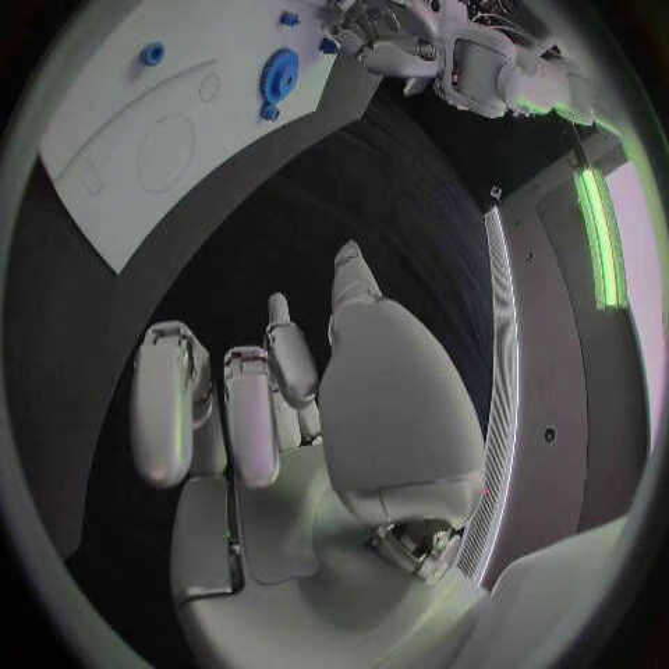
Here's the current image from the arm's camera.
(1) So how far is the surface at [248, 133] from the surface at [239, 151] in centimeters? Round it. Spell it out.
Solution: two centimetres
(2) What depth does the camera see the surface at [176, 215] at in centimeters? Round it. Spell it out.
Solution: sixteen centimetres
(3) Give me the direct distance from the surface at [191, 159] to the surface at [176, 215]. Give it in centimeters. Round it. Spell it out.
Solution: six centimetres
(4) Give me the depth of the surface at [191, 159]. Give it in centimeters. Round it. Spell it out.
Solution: thirteen centimetres
